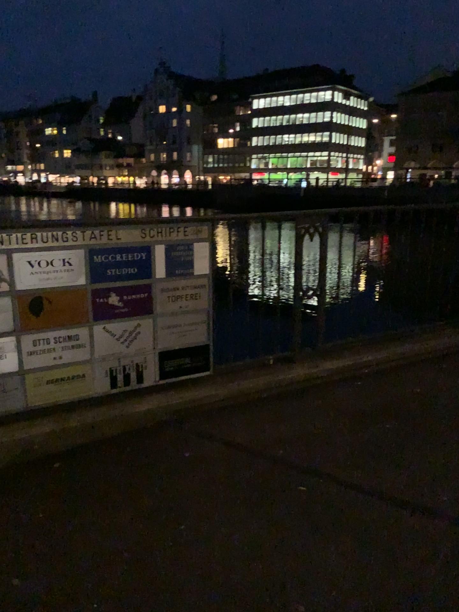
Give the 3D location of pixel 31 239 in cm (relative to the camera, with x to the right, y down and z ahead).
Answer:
(-95, -29, 243)

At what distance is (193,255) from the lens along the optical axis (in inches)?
112

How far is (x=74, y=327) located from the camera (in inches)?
103

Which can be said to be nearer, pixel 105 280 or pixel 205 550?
pixel 205 550

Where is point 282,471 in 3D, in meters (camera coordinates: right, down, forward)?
(0.25, 0.79, 2.35)

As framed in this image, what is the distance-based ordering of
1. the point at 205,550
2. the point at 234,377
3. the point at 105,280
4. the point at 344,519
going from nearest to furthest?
the point at 205,550 < the point at 344,519 < the point at 105,280 < the point at 234,377

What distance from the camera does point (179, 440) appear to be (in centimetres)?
265

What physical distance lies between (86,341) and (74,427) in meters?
0.45

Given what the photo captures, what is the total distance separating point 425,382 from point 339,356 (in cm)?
58

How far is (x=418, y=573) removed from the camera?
1.73 meters

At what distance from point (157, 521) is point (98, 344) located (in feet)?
3.32

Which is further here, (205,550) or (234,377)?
(234,377)

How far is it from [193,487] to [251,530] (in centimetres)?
38

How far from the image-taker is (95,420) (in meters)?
2.71

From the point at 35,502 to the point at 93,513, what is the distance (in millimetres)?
291

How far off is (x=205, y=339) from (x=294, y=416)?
0.67 meters

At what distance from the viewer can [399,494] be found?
2.15 metres

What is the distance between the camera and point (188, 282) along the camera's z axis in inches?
113

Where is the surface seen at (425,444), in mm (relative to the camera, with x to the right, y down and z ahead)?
(993, 733, 2553)

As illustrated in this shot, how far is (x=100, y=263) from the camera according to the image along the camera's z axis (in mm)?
2609

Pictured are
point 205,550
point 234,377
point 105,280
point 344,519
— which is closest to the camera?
point 205,550

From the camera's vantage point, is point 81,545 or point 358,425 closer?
point 81,545

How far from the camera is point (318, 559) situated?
71.3 inches
